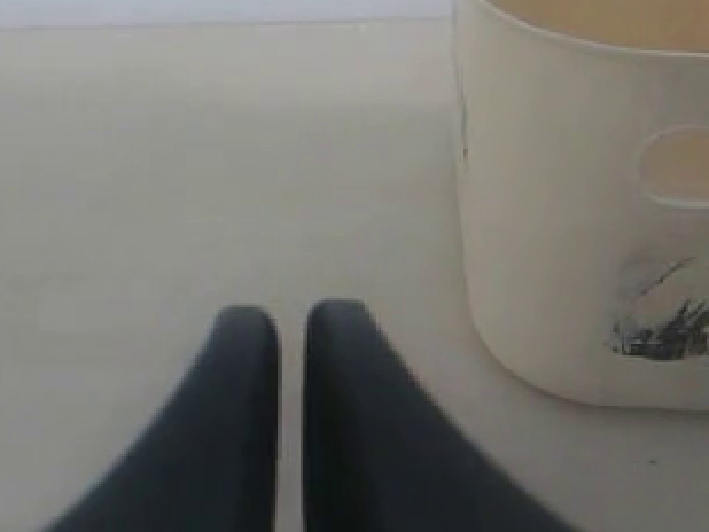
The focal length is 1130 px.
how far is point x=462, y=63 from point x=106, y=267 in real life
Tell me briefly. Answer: The distance is about 0.180 m.
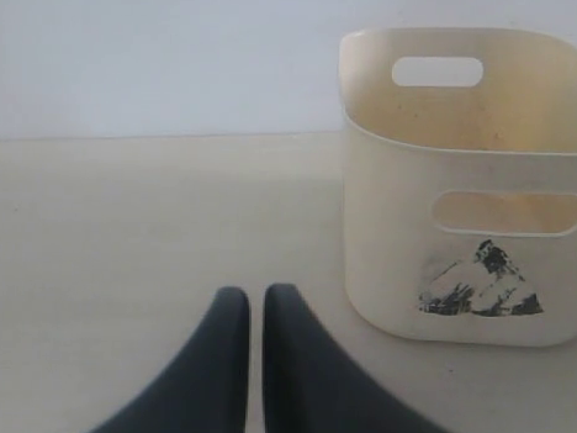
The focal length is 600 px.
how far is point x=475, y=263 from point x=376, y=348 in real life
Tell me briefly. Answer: The distance is about 0.086 m.
